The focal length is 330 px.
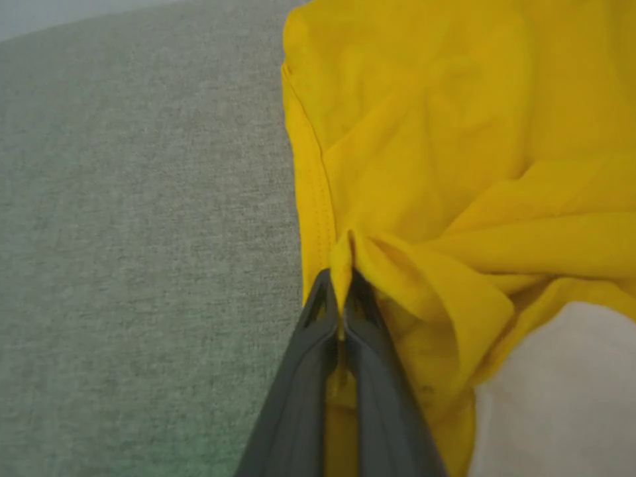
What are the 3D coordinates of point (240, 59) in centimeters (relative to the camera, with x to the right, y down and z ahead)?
(-3.5, -8.2, 15.0)

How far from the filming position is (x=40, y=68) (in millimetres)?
181

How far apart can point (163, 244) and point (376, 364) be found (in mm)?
84

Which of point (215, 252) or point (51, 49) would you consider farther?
point (51, 49)

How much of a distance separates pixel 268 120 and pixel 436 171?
6.8cm

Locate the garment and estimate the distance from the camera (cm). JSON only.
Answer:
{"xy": [526, 132], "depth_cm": 10.5}

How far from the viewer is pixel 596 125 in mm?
103

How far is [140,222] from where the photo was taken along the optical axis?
0.397ft

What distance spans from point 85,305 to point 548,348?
0.140 meters

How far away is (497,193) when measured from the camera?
0.327 feet

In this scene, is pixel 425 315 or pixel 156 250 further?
pixel 156 250

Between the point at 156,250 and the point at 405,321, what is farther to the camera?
the point at 156,250

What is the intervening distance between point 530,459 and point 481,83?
0.121 m

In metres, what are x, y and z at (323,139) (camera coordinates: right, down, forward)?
(0.002, -0.037, 0.119)

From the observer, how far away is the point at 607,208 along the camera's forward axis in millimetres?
92

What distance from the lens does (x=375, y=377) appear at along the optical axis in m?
0.064

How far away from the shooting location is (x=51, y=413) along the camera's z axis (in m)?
0.099

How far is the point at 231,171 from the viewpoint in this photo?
0.402ft
